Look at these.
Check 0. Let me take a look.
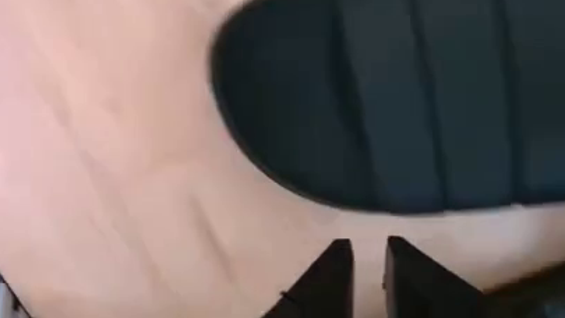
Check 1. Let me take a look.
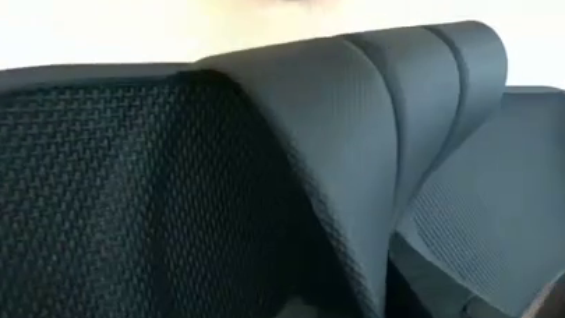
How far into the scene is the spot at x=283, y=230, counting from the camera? Around 9.4 cm.
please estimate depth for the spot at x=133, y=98 Around 10.1 cm.
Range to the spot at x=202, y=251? Around 10.0 cm.
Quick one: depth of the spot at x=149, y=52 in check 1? Around 12.0 cm.
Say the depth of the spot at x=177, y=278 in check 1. Around 9.9 cm.
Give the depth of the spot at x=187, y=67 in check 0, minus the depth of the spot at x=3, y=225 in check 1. 13.1 cm.
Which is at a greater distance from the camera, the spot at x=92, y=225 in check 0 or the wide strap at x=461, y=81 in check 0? The spot at x=92, y=225 in check 0.
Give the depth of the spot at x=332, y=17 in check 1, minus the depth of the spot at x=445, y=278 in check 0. 7.9 cm.
